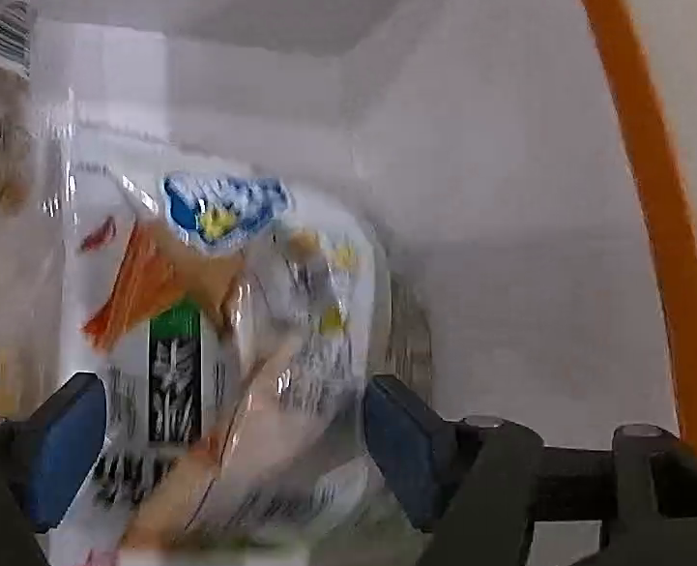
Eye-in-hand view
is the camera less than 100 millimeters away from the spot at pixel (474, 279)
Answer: No
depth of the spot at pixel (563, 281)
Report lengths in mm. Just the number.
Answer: 165
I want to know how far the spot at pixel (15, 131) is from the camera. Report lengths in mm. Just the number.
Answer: 168
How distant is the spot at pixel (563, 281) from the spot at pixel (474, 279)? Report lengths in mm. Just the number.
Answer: 32
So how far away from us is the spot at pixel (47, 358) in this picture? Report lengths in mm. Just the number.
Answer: 158
